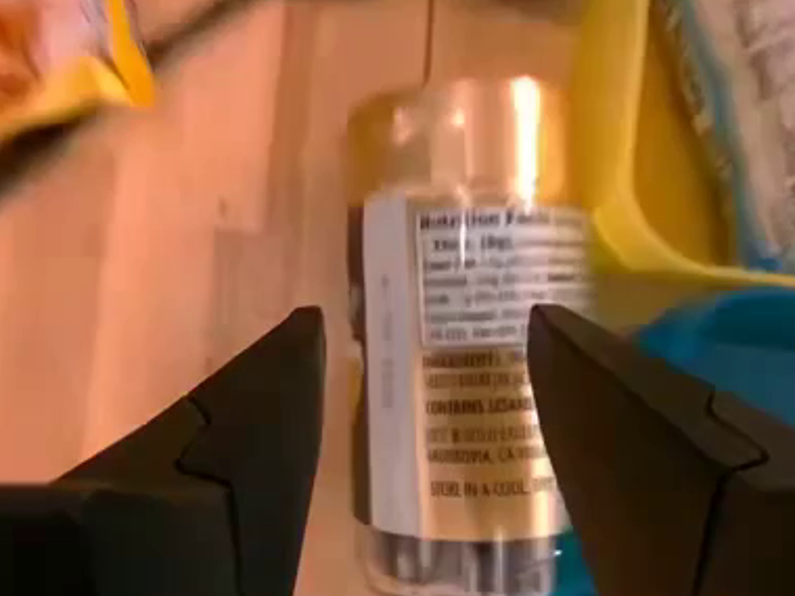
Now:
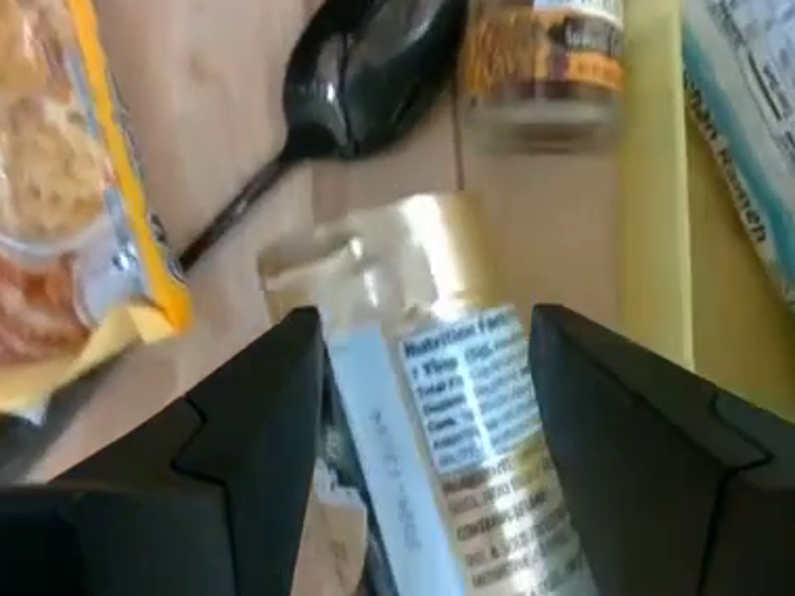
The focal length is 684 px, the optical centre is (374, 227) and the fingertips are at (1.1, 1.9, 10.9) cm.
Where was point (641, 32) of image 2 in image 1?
out of view
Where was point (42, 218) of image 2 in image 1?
out of view
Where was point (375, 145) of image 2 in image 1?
out of view
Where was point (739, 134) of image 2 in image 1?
[694, 2]
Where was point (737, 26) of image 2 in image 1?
out of view
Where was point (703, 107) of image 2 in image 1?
out of view
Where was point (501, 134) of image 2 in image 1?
out of view
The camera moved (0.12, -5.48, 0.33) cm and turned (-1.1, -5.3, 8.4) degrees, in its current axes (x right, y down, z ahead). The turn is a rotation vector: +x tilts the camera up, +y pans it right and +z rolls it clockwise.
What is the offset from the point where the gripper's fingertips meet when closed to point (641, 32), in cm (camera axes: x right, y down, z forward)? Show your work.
Same point in image 1: out of view, so can't triangulate
Estimated depth ≈ 16.1 cm
Right of the camera = (x − centre x) × depth ÷ focal length = (641 − 374) × 16.1 ÷ 684 = 6.3 cm
Down from the camera = (y − centre y) × depth ÷ focal length = (32 − 227) × 16.1 ÷ 684 = -4.6 cm
From the fingertips = (right, down, depth) − fingertips = (6.3, -4.6, 16.1) − (1.1, 1.9, 10.9) = (5.2, -6.5, 5.2) cm
Between the fingers? no
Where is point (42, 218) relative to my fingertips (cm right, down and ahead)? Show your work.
Same point in image 1: out of view, so can't triangulate
Estimated depth ≈ 17.1 cm
Right of the camera = (x − centre x) × depth ÷ focal length = (42 − 374) × 17.1 ÷ 684 = -8.3 cm
Down from the camera = (y − centre y) × depth ÷ focal length = (218 − 227) × 17.1 ÷ 684 = -0.2 cm
From the fingertips = (right, down, depth) − fingertips = (-8.3, -0.2, 17.1) − (1.1, 1.9, 10.9) = (-9.4, -2.1, 6.2) cm
Between the fingers? no
